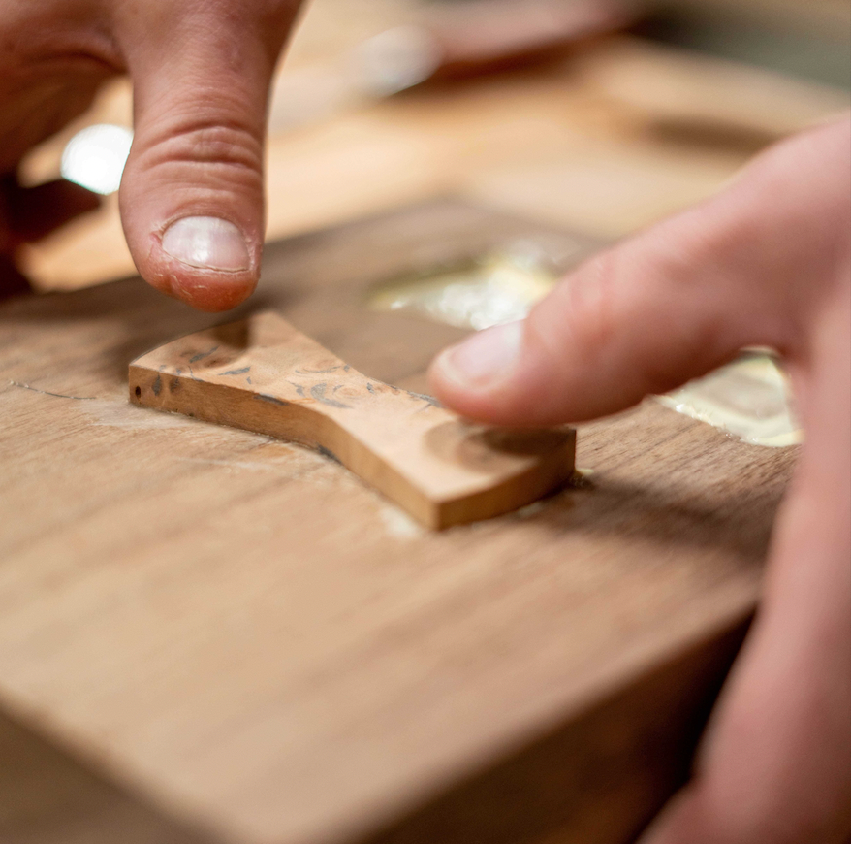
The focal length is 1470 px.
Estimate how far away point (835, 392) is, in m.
0.185
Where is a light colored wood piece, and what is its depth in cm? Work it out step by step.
Pixel: (351, 421)
Edges: (145, 355), (556, 487)
Apparent size = √((556 - 145)² + (487 - 355)²) = 432 px
Actual size ≈ 6.3 cm
Distance from the camera = focal length · actual size / apparent size = 1470 · 6.3 / 432 = 21.4 cm
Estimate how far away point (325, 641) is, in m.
0.180
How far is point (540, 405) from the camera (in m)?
0.201
